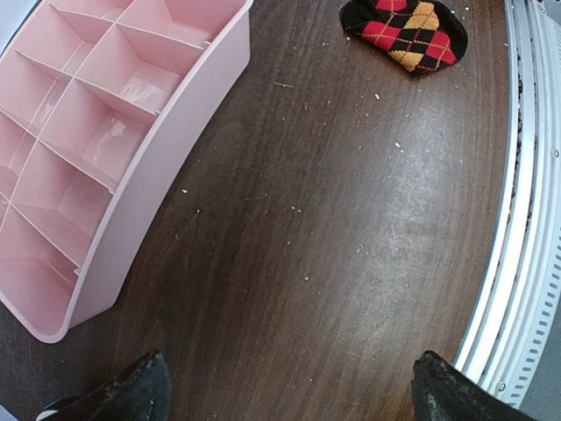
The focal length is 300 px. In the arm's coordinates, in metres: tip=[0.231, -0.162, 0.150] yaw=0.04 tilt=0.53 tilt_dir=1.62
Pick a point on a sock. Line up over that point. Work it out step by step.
Sock: at (419, 32)
Spot straight below the gripper: (292, 303)
Error right in the picture ≈ 0.131 m
Error up in the picture ≈ 0.260 m
Picture right, in the arm's axes = (cos(yaw), sin(yaw)) = (cos(0.04), sin(0.04)) = (0.999, 0.040)
Picture up, in the arm's axes = (-sin(yaw), cos(yaw)) = (-0.040, 0.999)
Move = error right · picture right + error up · picture up = 0.131 · (0.999, 0.040) + 0.260 · (-0.040, 0.999) = (0.120, 0.265) m
Target = tip + move = (0.231, -0.162) + (0.120, 0.265) = (0.351, 0.103) m
Distance to move = √(0.120² + 0.265²) = 0.291 m
Lined up before the move (within 0.02 m)? 0.291 ≥ 0.02, so no
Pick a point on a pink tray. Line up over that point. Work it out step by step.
Pink tray: at (143, 53)
Spot straight below the gripper: (292, 303)
Error right in the picture ≈ -0.141 m
Error up in the picture ≈ 0.224 m
Picture right, in the arm's axes = (cos(yaw), sin(yaw)) = (cos(0.04), sin(0.04)) = (0.999, 0.040)
Picture up, in the arm's axes = (-sin(yaw), cos(yaw)) = (-0.040, 0.999)
Move = error right · picture right + error up · picture up = -0.141 · (0.999, 0.040) + 0.224 · (-0.040, 0.999) = (-0.150, 0.218) m
Target = tip + move = (0.231, -0.162) + (-0.150, 0.218) = (0.081, 0.056) m
Distance to move = √((-0.150)² + 0.218²) = 0.265 m
Lined up before the move (within 0.02 m)? 0.265 ≥ 0.02, so no
